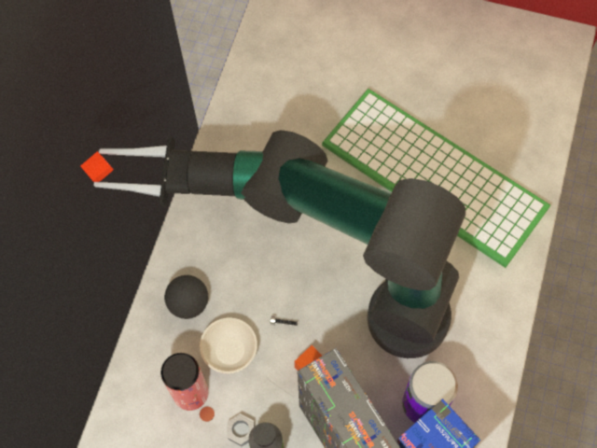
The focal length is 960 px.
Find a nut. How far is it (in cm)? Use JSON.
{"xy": [235, 422], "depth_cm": 139.7}
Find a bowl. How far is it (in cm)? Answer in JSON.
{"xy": [228, 345], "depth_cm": 145.7}
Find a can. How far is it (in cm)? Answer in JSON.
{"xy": [185, 381], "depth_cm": 130.4}
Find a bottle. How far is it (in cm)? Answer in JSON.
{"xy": [265, 436], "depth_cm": 128.3}
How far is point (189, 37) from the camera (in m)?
2.81
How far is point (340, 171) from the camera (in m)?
1.57
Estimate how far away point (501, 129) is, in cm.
160.1
